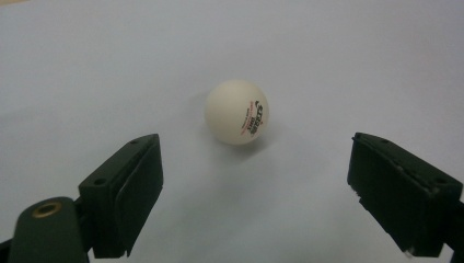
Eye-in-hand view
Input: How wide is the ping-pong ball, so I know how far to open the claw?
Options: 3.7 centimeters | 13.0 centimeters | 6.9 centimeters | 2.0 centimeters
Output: 3.7 centimeters
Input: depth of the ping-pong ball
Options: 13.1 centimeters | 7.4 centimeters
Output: 13.1 centimeters
